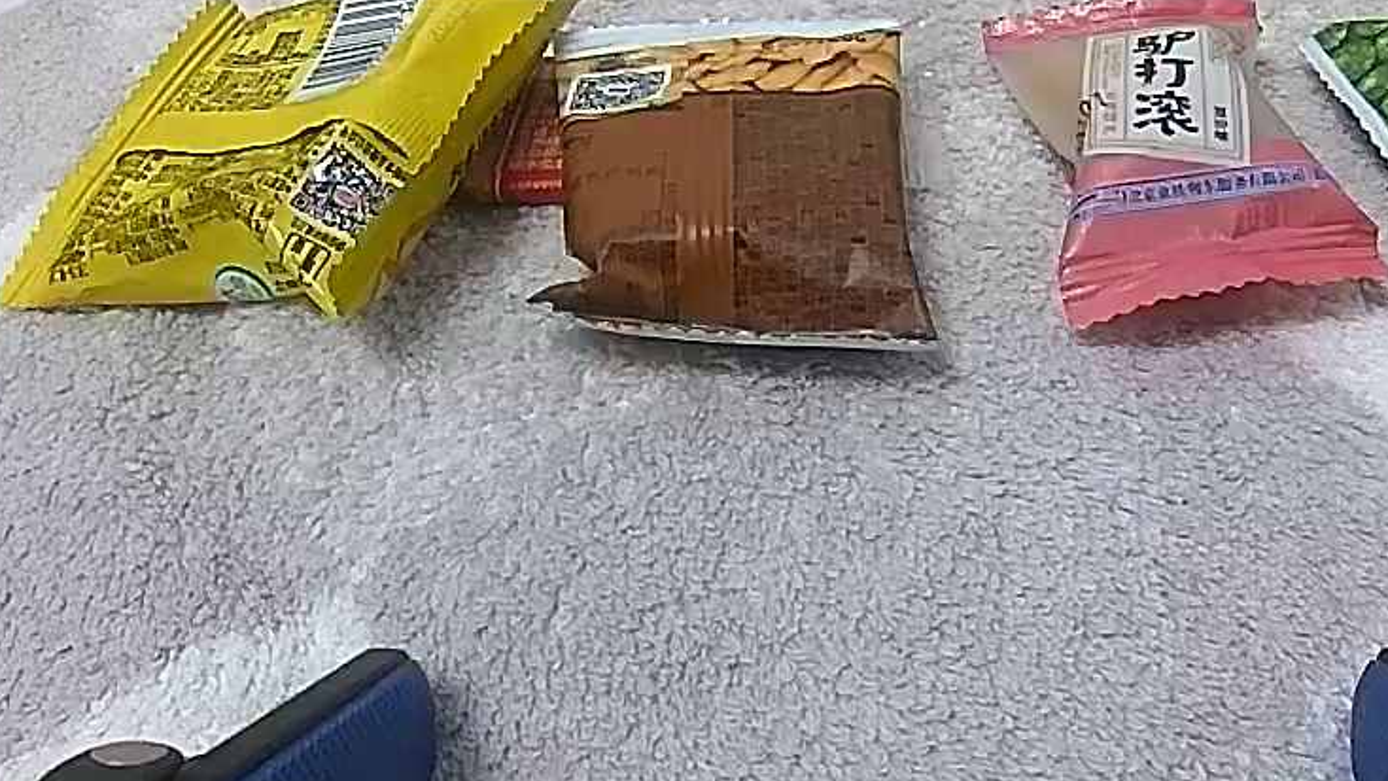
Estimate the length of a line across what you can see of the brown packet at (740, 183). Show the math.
Physical size ≈ 4.7 cm
Edge pixels: (564, 183), (904, 183)
Size in the image = 904 - 564 = 340 px
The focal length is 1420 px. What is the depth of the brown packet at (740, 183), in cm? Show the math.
Depth = focal length · physical size / size in the image = 1420 · 4.7 / 340 = 19.6 cm
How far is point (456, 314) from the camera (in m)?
0.20
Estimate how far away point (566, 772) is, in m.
0.14
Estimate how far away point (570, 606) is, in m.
0.16
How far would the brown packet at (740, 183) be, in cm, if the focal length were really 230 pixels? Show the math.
Depth = focal length · physical size / size in the image = 230 · 4.7 / 340 = 3.2 cm
